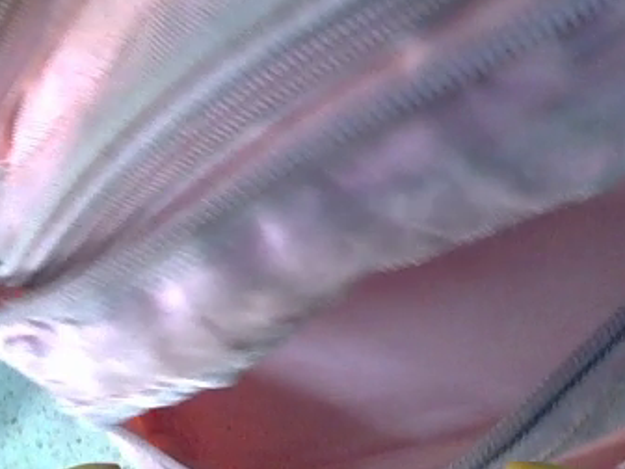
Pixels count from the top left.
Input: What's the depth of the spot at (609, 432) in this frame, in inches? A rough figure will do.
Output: 6 inches.
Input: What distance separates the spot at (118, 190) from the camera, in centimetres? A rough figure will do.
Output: 12 centimetres.
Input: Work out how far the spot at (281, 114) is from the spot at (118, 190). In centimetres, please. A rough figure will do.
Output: 3 centimetres.
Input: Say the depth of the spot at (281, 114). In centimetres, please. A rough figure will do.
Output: 11 centimetres.
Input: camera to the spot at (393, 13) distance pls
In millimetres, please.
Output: 106 millimetres.
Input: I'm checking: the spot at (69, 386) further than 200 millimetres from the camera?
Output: No.
